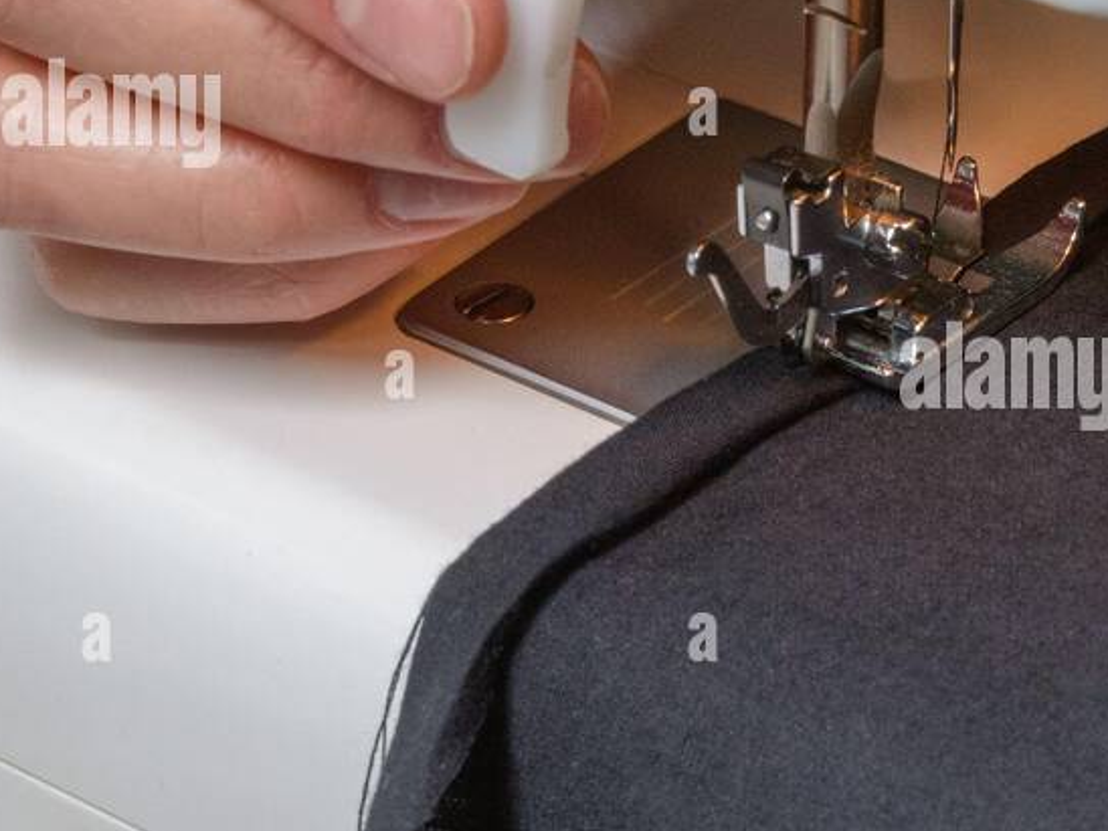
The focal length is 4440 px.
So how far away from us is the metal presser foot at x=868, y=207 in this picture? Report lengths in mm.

The camera sees the metal presser foot at x=868, y=207 at a depth of 425 millimeters.

